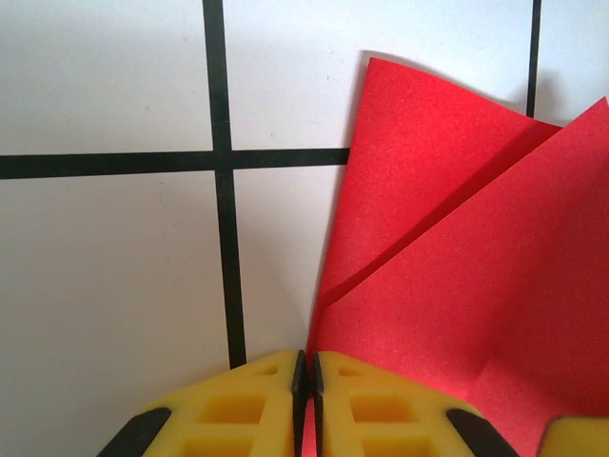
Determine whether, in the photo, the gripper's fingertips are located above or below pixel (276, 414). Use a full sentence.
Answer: The gripper's fingertips appear above pixel (276, 414) in the photo.
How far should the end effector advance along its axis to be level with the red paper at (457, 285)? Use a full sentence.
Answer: The red paper at (457, 285) lies ahead of the gripper tips, along the gripper axis, by 0.7 inches.
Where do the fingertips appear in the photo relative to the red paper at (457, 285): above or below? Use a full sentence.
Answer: The fingertips appear below the red paper at (457, 285) in the photo.
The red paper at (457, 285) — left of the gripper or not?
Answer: no
